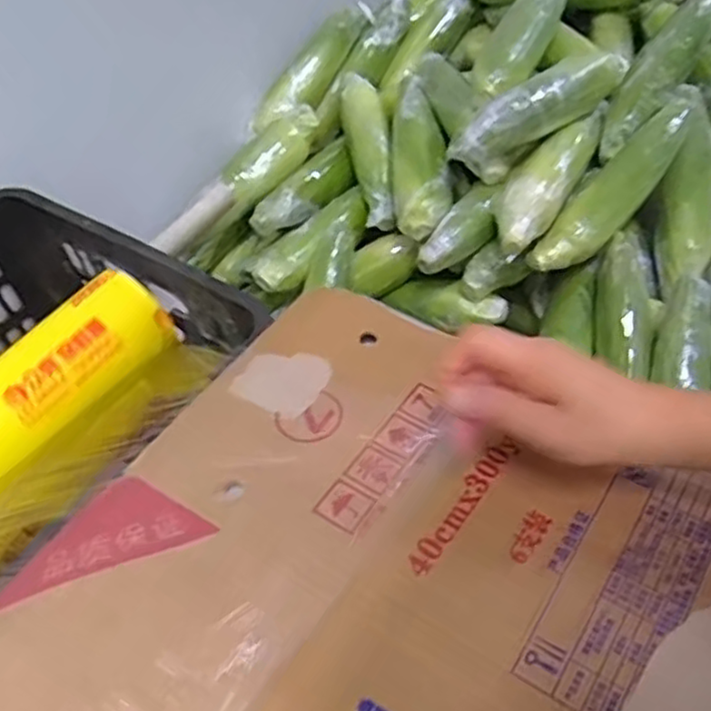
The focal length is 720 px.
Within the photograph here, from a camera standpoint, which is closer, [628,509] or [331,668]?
[331,668]

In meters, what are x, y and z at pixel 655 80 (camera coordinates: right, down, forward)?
(0.339, -0.308, 0.832)

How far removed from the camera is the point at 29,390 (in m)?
0.563

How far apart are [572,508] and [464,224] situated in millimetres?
412

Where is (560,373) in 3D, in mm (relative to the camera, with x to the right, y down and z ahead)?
(109, 10, 377)

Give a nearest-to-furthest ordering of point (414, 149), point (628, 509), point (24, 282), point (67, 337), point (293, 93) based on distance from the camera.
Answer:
1. point (628, 509)
2. point (67, 337)
3. point (24, 282)
4. point (414, 149)
5. point (293, 93)

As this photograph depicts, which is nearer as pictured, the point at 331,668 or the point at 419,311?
the point at 331,668

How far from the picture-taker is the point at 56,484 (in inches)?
19.14

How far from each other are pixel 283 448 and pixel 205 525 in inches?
2.71

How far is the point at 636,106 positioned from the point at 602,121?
39 millimetres

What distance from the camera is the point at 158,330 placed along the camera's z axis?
0.623 metres

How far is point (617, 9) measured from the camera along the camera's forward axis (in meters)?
0.939

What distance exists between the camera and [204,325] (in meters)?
0.639

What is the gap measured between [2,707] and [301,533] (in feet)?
0.579

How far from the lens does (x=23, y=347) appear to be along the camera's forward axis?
58.4 cm

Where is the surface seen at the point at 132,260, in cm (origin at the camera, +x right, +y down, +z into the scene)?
(-19.5, -8.1, 64.2)

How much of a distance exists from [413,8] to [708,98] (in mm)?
394

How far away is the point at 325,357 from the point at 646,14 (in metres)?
0.725

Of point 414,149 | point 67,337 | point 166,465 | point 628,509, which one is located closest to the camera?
point 628,509

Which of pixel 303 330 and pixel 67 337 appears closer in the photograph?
pixel 303 330

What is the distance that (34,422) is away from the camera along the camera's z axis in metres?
0.562

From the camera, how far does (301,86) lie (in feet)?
3.090

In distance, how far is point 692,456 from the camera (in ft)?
1.198
